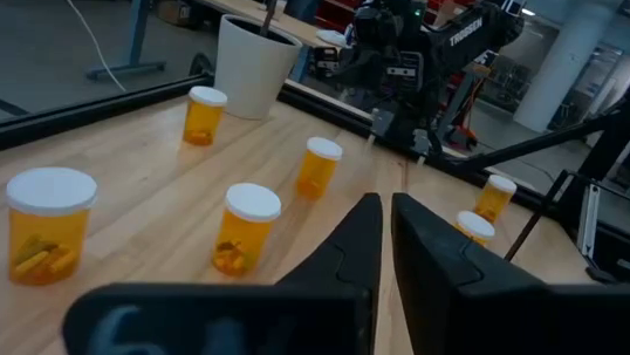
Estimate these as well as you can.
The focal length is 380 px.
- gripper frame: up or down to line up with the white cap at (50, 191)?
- down
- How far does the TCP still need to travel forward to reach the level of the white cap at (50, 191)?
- 11.4 cm
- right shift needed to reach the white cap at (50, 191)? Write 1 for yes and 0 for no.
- 0
